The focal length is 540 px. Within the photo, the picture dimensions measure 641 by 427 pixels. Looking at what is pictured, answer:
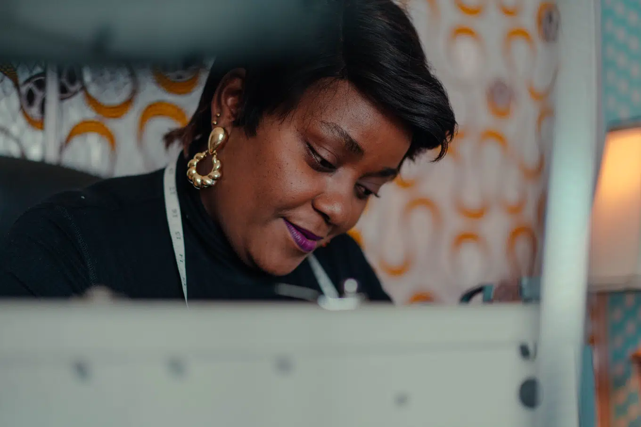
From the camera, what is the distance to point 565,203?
33cm

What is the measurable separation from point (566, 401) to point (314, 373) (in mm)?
155

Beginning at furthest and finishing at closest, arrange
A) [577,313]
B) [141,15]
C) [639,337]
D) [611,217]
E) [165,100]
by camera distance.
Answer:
[639,337], [611,217], [165,100], [141,15], [577,313]

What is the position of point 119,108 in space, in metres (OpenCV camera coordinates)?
(-0.20, -0.10, 0.53)

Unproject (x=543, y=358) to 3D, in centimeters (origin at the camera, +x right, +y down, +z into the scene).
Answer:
(13, 9, 32)

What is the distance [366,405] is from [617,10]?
1.17 m

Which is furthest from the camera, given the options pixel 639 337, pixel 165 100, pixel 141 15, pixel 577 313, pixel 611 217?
pixel 639 337

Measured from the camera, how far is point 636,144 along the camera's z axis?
3.26ft

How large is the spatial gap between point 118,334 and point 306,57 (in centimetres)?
34

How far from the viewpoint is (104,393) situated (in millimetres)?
262

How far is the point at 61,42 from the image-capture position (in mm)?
440

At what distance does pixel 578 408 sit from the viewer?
0.32 metres

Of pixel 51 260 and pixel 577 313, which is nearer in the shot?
pixel 577 313

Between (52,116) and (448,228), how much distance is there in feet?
1.49

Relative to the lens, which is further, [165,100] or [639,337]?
[639,337]

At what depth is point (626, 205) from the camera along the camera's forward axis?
38.7 inches

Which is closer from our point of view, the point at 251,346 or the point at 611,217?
the point at 251,346

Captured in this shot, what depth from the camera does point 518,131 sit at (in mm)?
649

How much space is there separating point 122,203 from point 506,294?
1.24 feet

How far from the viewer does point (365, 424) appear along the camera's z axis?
30cm

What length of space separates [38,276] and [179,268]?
0.13 m

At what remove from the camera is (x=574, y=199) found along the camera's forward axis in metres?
0.33

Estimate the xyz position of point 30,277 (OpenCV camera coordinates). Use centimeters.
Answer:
(-23, 5, 42)
